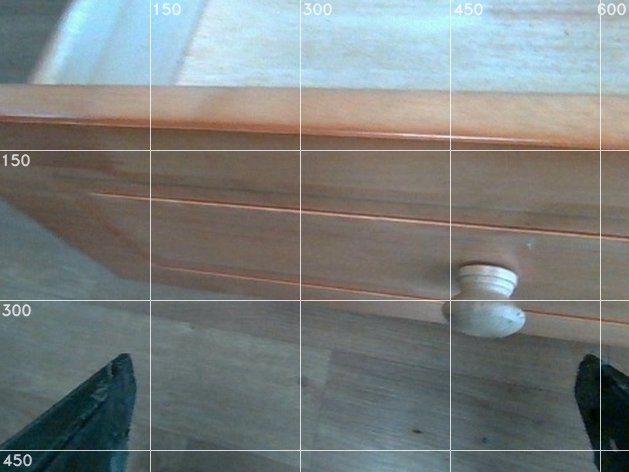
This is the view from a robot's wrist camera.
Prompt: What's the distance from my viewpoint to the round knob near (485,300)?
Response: 16.4cm.

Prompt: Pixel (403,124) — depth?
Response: 11.8cm.

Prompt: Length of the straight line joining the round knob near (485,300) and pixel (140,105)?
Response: 11.3cm.

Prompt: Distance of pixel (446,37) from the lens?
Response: 26.7cm.

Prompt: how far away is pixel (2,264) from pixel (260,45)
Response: 52.3cm.

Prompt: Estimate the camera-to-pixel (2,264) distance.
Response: 64.6cm.

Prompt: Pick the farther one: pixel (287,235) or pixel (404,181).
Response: Pixel (287,235).

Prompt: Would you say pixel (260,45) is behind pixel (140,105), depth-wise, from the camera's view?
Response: Yes.

